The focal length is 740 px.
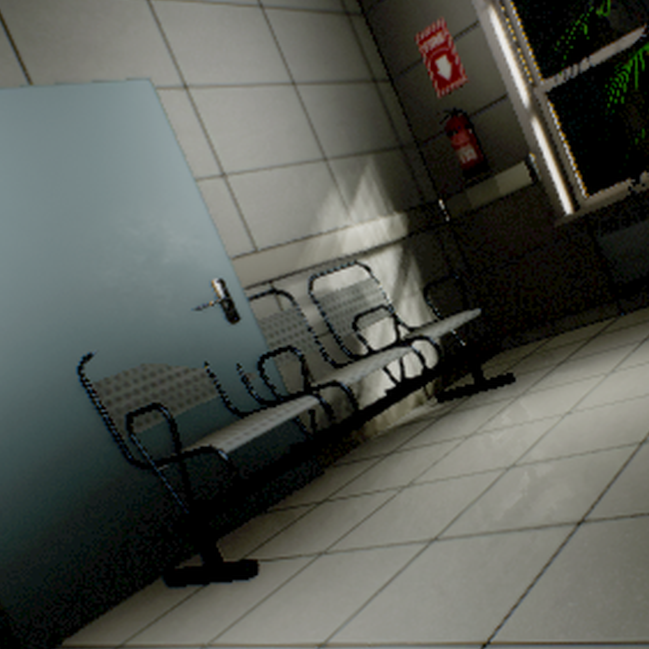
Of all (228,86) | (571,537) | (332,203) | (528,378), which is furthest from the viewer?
(332,203)

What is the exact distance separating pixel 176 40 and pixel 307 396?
86.3 inches

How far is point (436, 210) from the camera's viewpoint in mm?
5160

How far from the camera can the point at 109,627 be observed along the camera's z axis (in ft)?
9.11

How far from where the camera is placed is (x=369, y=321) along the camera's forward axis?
4143mm

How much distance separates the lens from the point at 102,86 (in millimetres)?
3443

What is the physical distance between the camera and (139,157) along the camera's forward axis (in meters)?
3.46

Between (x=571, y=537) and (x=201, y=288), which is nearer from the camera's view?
(x=571, y=537)

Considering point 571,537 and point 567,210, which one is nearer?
point 571,537

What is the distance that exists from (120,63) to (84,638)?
2604 mm

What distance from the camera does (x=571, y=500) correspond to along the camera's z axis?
1947 mm

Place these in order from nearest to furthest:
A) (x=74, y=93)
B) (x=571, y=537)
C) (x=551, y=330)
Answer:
1. (x=571, y=537)
2. (x=74, y=93)
3. (x=551, y=330)

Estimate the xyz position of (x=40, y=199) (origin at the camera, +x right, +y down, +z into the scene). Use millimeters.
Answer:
(-1092, -491, 3150)

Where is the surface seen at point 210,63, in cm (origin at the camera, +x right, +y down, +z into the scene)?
(-58, -141, 420)

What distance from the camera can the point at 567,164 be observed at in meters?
4.71

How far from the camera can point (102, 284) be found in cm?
321

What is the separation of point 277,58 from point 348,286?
4.90 ft

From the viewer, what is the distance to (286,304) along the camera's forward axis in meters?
4.07

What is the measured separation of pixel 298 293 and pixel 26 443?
169 centimetres

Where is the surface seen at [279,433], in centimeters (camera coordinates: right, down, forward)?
(-18, 52, 352)

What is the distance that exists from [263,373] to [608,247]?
7.99 feet

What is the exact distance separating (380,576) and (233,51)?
3.27 metres

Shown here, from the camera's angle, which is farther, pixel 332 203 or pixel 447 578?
pixel 332 203
